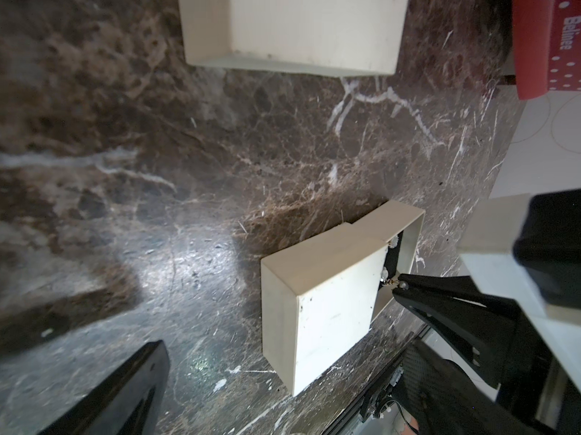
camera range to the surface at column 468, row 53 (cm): 23.5
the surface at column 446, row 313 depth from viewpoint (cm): 16.4
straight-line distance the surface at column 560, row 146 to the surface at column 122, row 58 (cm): 71.1
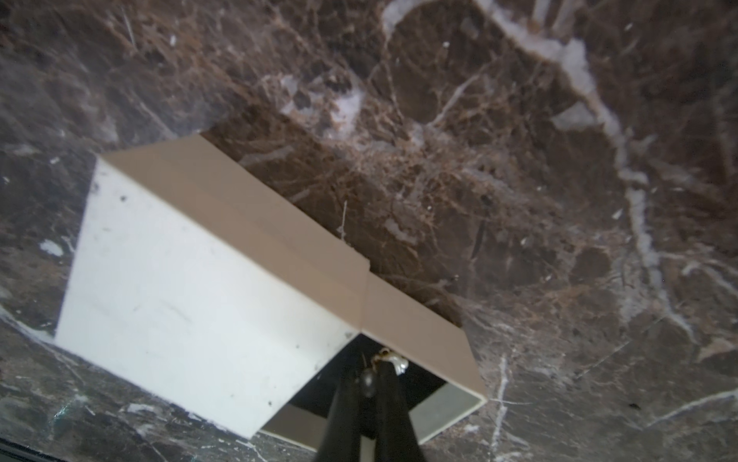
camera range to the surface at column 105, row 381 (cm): 16.2
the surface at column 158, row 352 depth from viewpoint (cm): 8.9
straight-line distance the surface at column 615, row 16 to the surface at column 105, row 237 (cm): 15.4
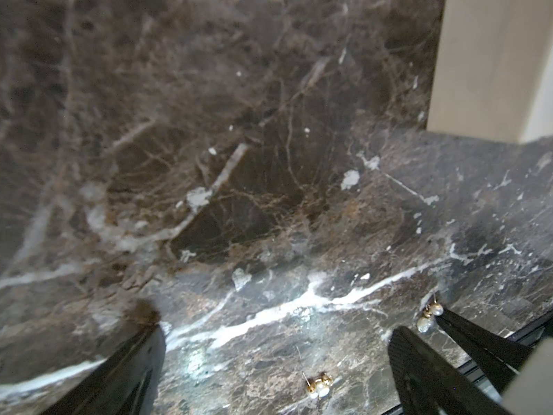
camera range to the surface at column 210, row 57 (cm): 6.9
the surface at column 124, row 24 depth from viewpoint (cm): 6.0
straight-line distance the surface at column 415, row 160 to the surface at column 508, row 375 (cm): 12.4
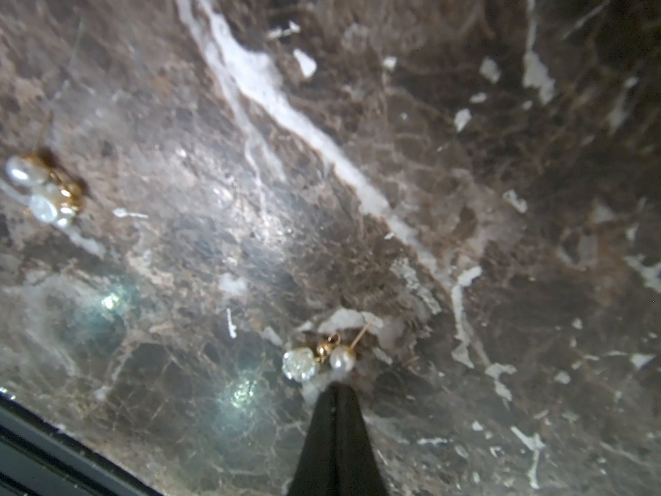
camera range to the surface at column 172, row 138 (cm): 7.4
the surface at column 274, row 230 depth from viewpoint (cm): 7.9
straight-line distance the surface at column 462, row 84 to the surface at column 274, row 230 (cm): 5.7
